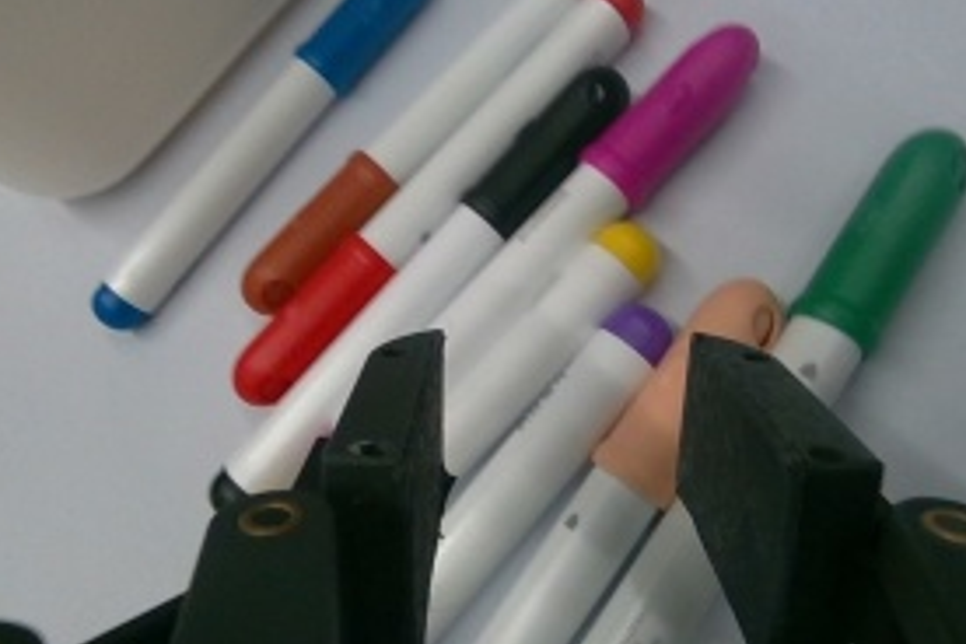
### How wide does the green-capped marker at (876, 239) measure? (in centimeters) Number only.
1.5

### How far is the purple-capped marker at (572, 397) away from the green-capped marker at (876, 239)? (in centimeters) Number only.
6.5

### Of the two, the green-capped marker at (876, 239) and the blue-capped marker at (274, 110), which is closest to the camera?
green-capped marker

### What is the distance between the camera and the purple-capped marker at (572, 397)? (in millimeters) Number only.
154

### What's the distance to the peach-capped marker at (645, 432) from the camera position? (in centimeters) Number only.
14.6

